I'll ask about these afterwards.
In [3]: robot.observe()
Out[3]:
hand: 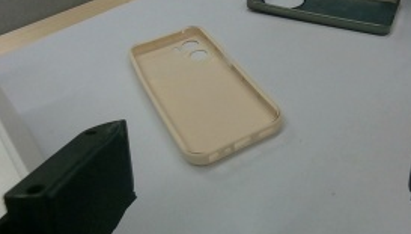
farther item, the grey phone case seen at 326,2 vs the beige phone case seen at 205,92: the grey phone case
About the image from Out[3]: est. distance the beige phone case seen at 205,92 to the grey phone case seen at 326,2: 205 mm
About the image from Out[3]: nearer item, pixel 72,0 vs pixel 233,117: pixel 233,117
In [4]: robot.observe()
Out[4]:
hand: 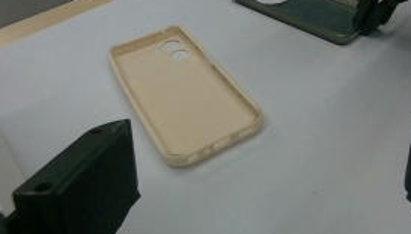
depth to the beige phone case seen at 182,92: 286 mm
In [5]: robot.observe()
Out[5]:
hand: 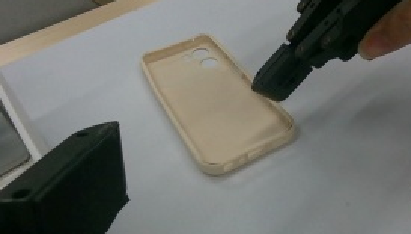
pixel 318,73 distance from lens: 304 mm
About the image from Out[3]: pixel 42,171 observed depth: 72 mm
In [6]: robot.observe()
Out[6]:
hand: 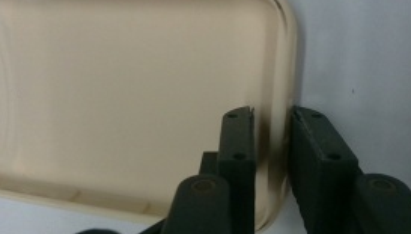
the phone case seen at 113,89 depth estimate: 127 mm
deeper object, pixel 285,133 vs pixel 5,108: pixel 5,108
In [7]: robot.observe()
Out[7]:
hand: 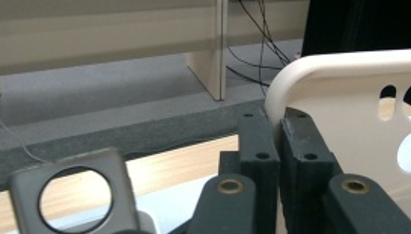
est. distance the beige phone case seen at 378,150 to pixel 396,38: 1342 mm
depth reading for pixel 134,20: 1601 mm
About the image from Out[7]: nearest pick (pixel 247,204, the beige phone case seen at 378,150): pixel 247,204
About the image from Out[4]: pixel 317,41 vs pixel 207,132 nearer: pixel 207,132
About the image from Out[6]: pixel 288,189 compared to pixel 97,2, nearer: pixel 288,189
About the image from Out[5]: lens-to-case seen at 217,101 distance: 289 mm
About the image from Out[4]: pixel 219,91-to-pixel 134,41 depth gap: 57 mm
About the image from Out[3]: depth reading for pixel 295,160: 226 mm
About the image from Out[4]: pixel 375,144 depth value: 223 mm
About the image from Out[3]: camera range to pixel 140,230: 206 mm
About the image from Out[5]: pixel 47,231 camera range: 65 mm
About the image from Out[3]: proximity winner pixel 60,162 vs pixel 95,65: pixel 60,162
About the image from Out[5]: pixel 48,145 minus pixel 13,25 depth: -1764 mm
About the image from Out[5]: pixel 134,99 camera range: 309 mm
